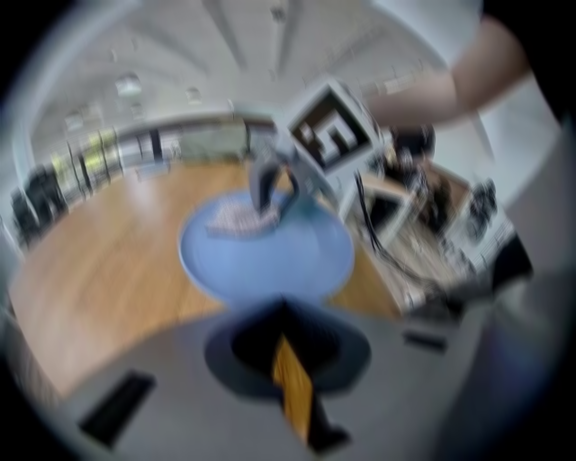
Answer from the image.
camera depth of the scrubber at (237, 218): 21.1 centimetres
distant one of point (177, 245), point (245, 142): Point (245, 142)
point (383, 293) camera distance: 15.9 centimetres
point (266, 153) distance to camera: 15.3 centimetres
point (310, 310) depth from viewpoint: 8.0 centimetres
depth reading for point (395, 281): 118.9 centimetres
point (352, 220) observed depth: 201.1 centimetres
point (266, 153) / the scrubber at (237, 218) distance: 11.0 centimetres
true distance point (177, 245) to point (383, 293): 31.3 centimetres
